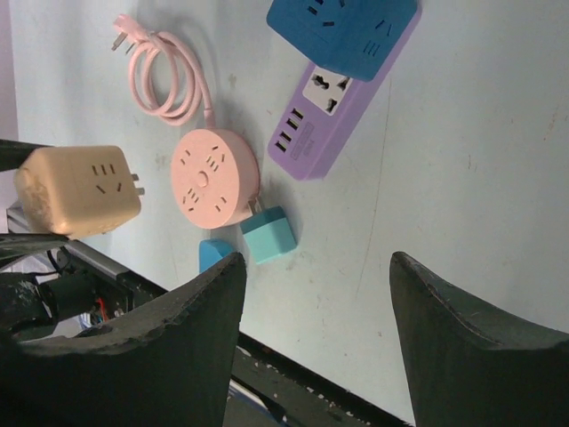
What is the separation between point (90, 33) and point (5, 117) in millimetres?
336

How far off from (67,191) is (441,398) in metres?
0.259

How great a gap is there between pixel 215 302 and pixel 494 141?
0.230 metres

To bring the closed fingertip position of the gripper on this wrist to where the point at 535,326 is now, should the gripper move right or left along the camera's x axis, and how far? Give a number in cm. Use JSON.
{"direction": "right", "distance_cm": 4.1}

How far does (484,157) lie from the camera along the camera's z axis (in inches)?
10.14

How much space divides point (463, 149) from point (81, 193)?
0.267 m

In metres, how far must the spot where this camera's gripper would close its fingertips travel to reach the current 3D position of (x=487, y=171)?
0.176

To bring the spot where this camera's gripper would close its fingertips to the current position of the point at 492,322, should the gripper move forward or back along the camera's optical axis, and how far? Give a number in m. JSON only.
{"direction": "back", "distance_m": 0.073}

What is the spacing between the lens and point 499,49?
0.793 ft

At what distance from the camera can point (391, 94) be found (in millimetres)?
291

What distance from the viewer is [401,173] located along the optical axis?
0.296 meters

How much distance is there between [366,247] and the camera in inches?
12.80

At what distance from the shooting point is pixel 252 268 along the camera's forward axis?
0.412m

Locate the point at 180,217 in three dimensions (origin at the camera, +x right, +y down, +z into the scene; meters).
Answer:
(-0.124, 0.005, 0.470)

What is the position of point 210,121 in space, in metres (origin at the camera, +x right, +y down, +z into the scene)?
(-0.074, -0.093, 0.395)

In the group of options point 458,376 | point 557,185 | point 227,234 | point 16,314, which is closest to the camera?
point 458,376

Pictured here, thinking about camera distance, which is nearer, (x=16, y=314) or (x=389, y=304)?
(x=389, y=304)

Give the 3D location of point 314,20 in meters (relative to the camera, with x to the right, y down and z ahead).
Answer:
(0.018, -0.113, 0.221)

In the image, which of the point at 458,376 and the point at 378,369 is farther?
the point at 378,369

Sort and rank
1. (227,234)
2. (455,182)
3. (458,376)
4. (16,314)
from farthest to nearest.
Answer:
(16,314)
(227,234)
(455,182)
(458,376)

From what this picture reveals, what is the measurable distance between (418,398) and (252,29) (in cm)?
35.0

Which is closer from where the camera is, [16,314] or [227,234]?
[227,234]

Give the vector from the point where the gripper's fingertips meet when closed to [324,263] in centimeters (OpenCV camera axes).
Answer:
(2.6, 2.9, 20.6)

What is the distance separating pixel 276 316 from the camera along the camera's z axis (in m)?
0.401

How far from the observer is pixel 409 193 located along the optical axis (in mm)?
295

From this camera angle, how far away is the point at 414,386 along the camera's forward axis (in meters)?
0.108

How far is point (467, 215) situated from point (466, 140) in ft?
0.178
